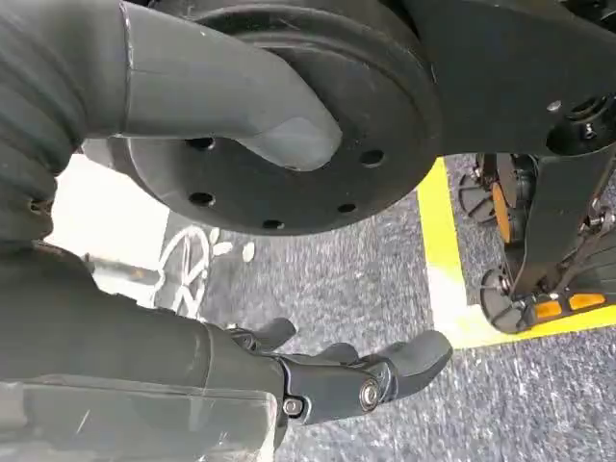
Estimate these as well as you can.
(1) I'd like the distance from the camera to point column 484, row 50. Measure in millimeters.
Solution: roughly 140 mm
(2) Does point column 422, row 235 sit beyond the 200 mm mark from the camera? (yes/no)
Solution: yes
(3) What's the distance between point column 425, row 423 and point column 320, row 248? Measure in millimeters.
Solution: roughly 312 mm
(4) Of point column 196, row 272 and point column 387, row 310, which lies nearer to the camera?
Solution: point column 387, row 310
(5) depth of point column 478, row 94
Measure in millimeters.
Solution: roughly 158 mm
(6) What distance is point column 320, row 248 from the camera at? Measure in millimeters.
Solution: roughly 690 mm
